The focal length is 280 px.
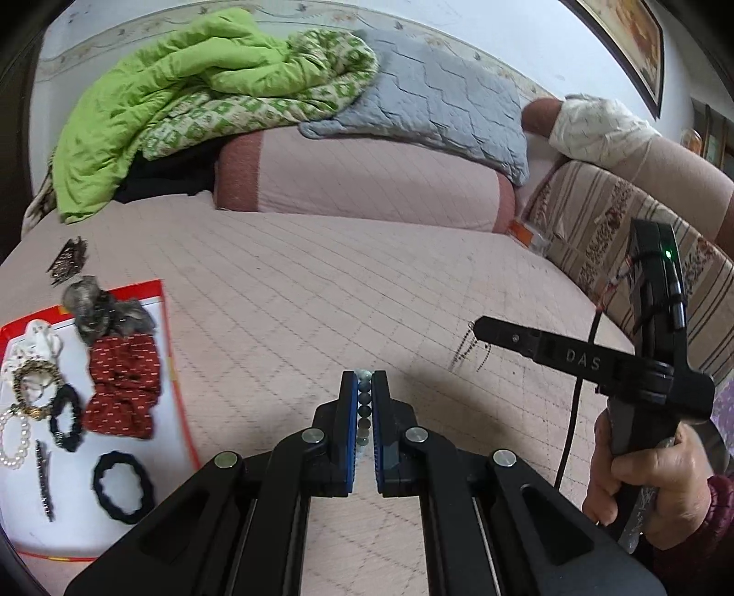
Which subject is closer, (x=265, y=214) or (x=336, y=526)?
(x=336, y=526)

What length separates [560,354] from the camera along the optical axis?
0.124m

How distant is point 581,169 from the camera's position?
21.80 inches

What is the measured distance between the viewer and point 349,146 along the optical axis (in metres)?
0.545

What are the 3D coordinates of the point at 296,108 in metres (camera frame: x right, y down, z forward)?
(-0.144, -0.418, 0.475)

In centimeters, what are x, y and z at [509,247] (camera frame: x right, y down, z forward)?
(37.9, -15.6, 66.1)

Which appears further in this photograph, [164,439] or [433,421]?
[433,421]

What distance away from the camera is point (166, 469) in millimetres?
137

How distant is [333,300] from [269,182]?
0.345 m

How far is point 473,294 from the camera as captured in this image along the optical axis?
1.409 ft

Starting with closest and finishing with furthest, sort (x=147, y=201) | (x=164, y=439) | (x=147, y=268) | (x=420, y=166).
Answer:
(x=164, y=439)
(x=147, y=268)
(x=147, y=201)
(x=420, y=166)

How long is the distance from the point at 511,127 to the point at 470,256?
50.4cm

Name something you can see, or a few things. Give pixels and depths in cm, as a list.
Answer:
- red-rimmed white tray [167, 443]: 15.2 cm
- pink quilted bed cover [367, 284]: 38.7 cm

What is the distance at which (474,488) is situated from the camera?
6.3cm

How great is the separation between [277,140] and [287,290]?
37.5cm

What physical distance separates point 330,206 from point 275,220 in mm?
137

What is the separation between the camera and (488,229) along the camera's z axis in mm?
731

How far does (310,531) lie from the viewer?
0.139 meters
